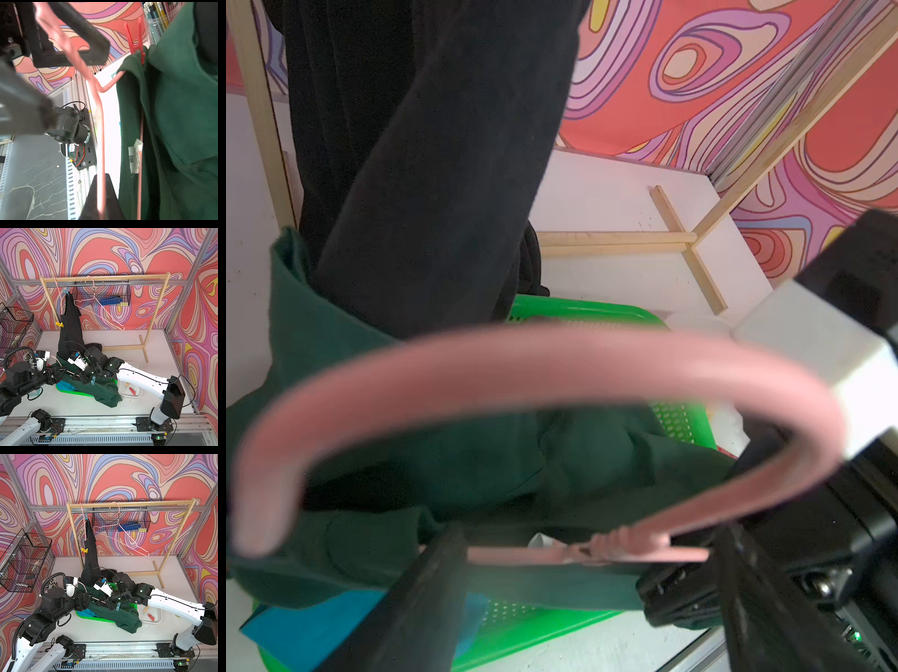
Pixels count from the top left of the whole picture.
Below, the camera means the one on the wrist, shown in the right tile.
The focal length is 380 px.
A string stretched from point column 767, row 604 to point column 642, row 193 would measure 76.0cm.
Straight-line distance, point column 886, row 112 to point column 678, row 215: 38.7cm.
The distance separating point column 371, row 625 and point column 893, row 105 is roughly 92.4cm.
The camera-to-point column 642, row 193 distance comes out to 74.6cm.
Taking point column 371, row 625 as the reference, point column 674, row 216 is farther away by 64.3cm.
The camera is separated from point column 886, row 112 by 62.1cm.
